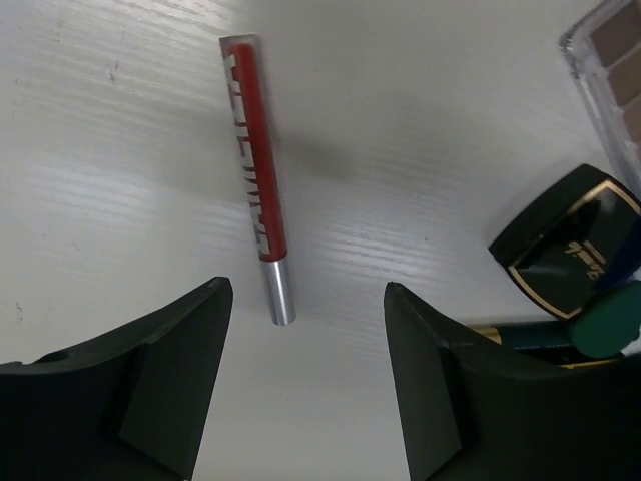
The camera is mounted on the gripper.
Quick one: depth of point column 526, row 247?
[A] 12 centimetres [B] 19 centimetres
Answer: B
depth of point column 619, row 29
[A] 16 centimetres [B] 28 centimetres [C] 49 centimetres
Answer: A
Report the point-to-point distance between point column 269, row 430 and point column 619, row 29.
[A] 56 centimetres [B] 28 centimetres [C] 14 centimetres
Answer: B
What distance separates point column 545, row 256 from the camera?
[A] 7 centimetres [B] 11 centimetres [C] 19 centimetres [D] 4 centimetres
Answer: C
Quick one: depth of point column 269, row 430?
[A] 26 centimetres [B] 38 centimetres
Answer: A
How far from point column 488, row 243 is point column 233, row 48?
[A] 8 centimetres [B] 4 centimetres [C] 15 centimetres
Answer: C
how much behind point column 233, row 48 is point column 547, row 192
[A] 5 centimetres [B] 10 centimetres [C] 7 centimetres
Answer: A
